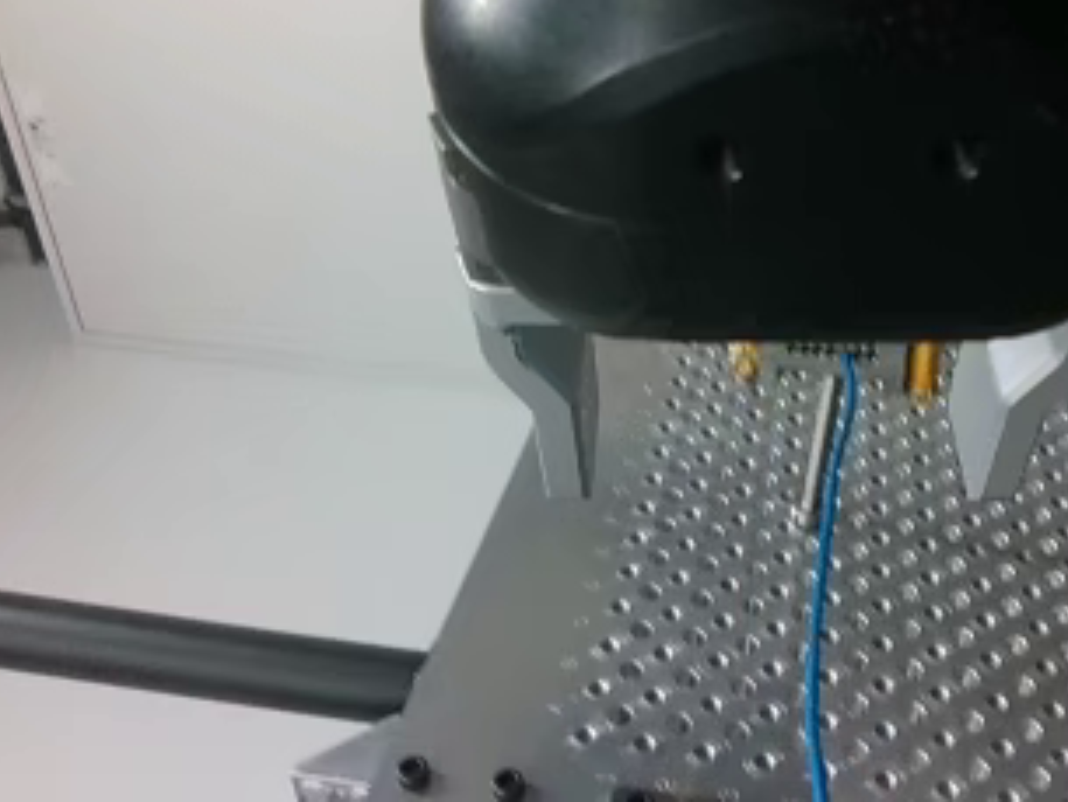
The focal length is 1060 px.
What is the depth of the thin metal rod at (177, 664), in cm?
39.4
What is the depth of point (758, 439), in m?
0.495
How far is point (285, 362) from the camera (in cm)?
167.6
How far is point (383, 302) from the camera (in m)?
1.593
